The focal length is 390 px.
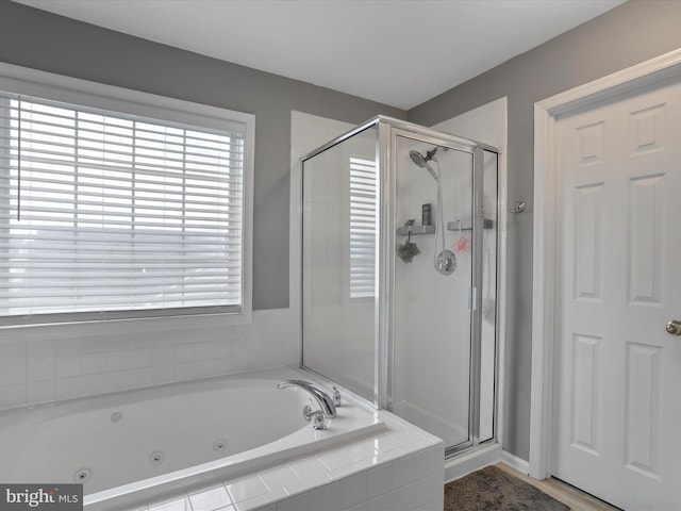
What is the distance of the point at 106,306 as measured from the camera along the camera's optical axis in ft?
6.67

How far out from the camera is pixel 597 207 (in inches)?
75.4

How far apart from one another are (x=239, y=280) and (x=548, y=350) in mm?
1802

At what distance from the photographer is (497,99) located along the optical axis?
234cm

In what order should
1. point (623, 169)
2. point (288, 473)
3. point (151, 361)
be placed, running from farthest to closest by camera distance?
point (151, 361)
point (623, 169)
point (288, 473)

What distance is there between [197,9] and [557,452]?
9.58ft

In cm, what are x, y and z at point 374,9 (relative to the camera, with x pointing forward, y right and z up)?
(184, 16, 117)

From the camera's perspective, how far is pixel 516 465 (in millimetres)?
2164

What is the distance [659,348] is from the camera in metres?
1.70

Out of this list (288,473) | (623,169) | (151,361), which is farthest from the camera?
(151,361)

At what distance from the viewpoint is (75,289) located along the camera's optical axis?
1.95 metres

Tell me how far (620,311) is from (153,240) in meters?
2.41

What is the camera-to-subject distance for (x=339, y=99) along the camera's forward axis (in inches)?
108

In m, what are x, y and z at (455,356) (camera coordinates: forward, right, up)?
(2.17, 0.65, -0.57)

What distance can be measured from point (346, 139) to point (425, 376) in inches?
53.5

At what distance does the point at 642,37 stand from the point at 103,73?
2.58 meters

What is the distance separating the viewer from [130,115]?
6.81 ft

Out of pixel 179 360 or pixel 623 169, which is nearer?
pixel 623 169

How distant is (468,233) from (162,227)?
1.72m

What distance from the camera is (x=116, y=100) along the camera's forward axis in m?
2.03

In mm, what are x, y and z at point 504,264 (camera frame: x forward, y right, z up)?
(2268, 965, -53)

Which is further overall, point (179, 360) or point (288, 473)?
point (179, 360)

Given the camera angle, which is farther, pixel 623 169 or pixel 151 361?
pixel 151 361
